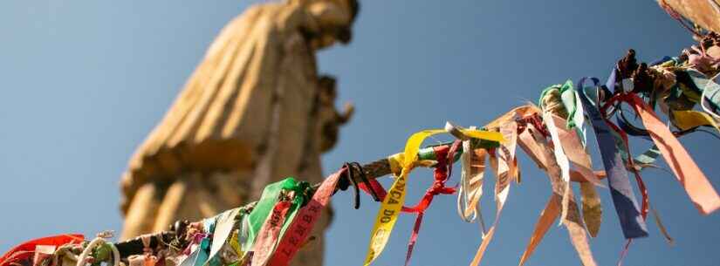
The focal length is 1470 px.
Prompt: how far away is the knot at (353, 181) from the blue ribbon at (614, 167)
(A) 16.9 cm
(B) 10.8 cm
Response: (A) 16.9 cm

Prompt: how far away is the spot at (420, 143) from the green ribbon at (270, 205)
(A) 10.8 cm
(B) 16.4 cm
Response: (A) 10.8 cm

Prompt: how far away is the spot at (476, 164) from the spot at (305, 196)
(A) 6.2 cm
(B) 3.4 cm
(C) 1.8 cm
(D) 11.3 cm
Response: (D) 11.3 cm

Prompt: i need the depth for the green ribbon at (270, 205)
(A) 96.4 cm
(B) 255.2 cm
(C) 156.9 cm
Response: (A) 96.4 cm

